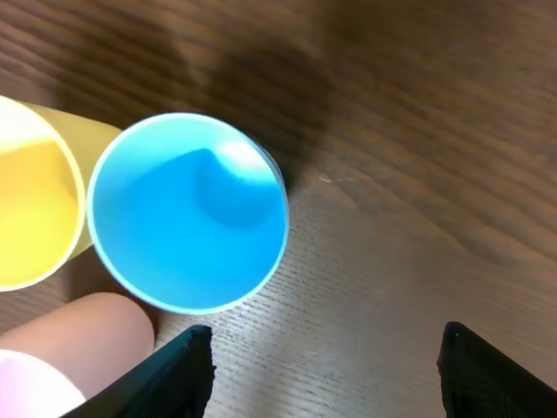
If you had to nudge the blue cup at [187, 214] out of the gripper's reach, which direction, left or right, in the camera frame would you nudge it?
left
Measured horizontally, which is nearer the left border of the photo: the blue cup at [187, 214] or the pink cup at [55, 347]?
the pink cup
